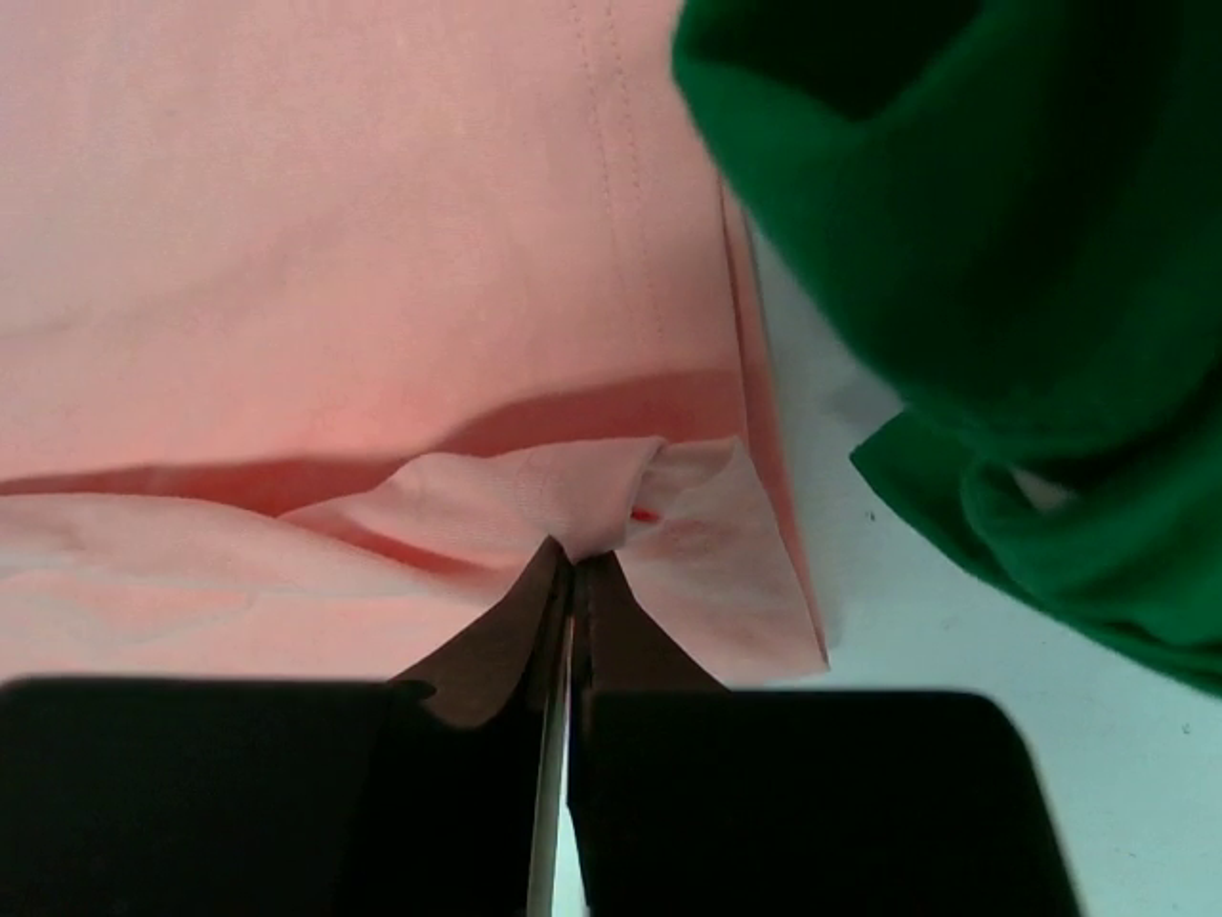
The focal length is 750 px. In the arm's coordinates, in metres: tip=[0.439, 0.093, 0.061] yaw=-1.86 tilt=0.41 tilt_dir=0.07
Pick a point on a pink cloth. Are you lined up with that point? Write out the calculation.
Pink cloth: at (375, 281)
Spot straight below the gripper: (617, 441)
Offset right in the picture ≈ -0.059 m
Offset up in the picture ≈ 0.039 m
Picture right, in the arm's axes = (cos(yaw), sin(yaw)) = (cos(-1.86), sin(-1.86)) = (-0.285, -0.958)
Picture up, in the arm's axes = (-sin(yaw), cos(yaw)) = (0.958, -0.285)
Move = offset right * picture right + offset up * picture up = -0.059 * (-0.285, -0.958) + 0.039 * (0.958, -0.285) = (0.054, 0.045) m
Goal = tip + move = (0.439, 0.093) + (0.054, 0.045) = (0.493, 0.138) m
Length of the move = sqrt(0.054^2 + 0.045^2) = 0.070 m
Lined up (within 0.02 m)? 0.070 >= 0.02, so no
